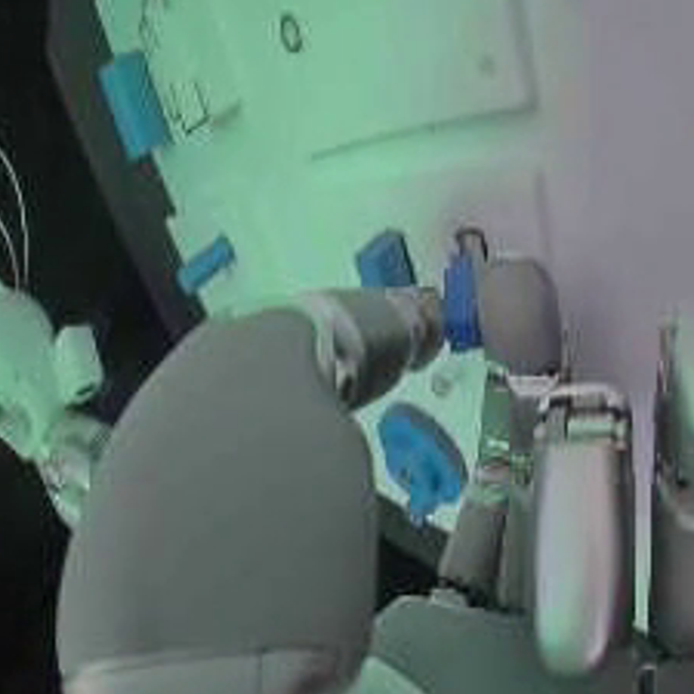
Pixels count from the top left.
<question>camera to point (334,192) longer than camera to point (565,245)? Yes or no?</question>
<answer>Yes</answer>
<question>what depth is point (186,189) at</question>
<answer>Looks like 32 centimeters.</answer>
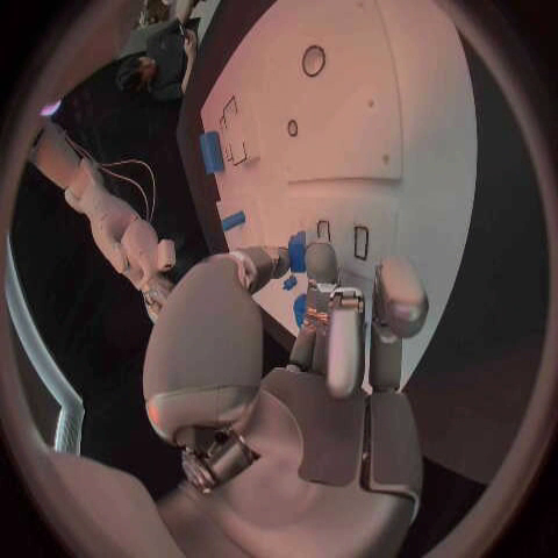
<question>camera to point (255,205) longer than camera to point (307,129)? Yes or no?</question>
<answer>Yes</answer>
<question>what depth is point (384,217) at</question>
<answer>Looks like 10 centimeters.</answer>
